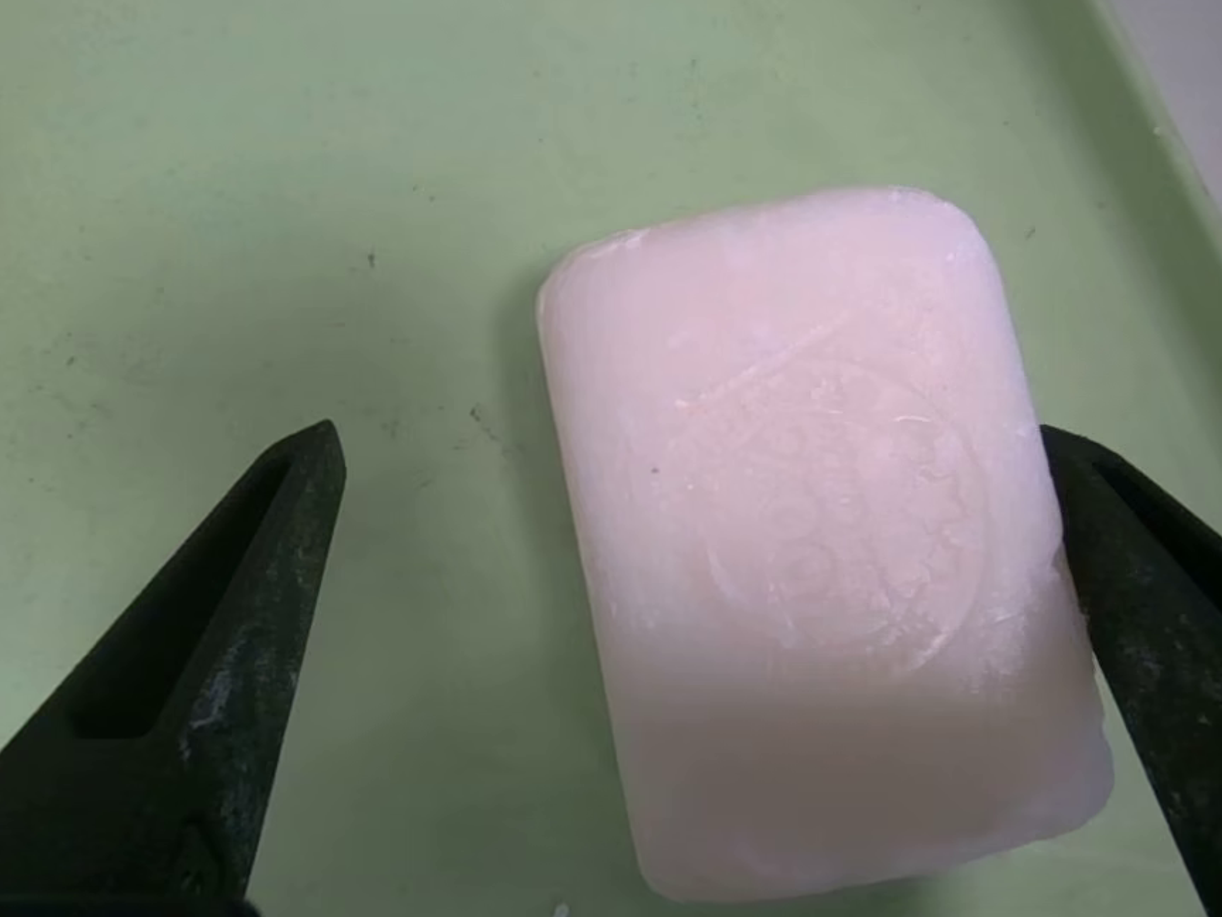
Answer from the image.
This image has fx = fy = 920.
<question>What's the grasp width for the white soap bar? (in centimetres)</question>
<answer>5.8 cm</answer>
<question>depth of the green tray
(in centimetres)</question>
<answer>15.2 cm</answer>
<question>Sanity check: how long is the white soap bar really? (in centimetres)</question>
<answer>8.4 cm</answer>
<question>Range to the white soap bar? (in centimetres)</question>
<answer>10.9 cm</answer>
